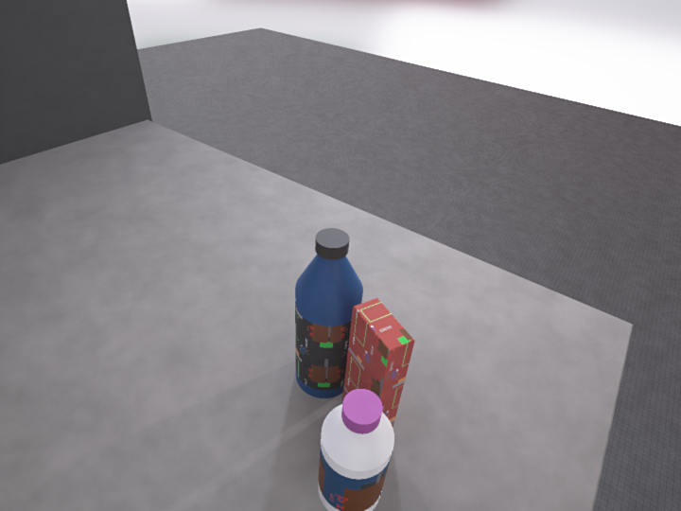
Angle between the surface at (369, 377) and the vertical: 0 degrees
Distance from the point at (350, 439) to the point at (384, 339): 8.0 centimetres
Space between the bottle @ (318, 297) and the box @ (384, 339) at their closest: 0.9 centimetres
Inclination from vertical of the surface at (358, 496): 0 degrees
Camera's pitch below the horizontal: 38 degrees
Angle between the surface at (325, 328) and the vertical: 0 degrees
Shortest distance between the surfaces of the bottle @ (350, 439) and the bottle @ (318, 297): 6.4 centimetres
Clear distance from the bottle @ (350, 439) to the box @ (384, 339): 1.4 centimetres
